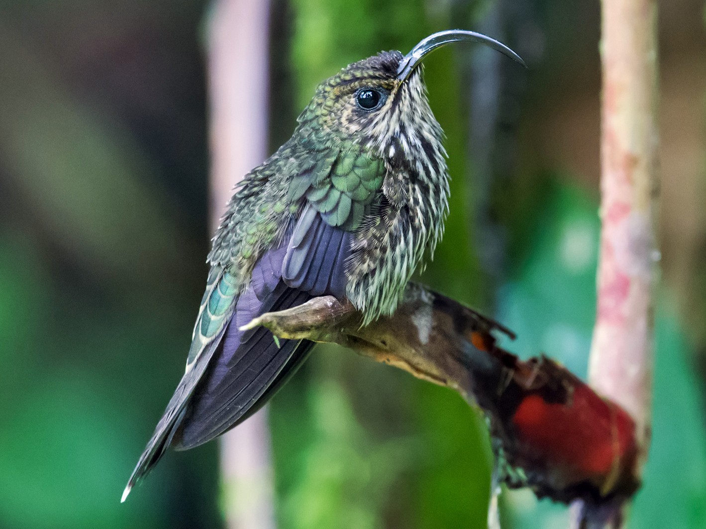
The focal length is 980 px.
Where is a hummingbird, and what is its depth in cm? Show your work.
Pixel: (316, 237)
Edge pixels: (125, 498), (460, 30)
Size in the image = sqrt((460 - 125)^2 + (498 - 30)^2) = 576 px
True size ≈ 11.4 cm
Distance = focal length * true size / size in the image = 980 * 11.4 / 576 = 19.4 cm
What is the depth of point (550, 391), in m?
0.208
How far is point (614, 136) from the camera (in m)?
0.223
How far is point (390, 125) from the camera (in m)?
0.200
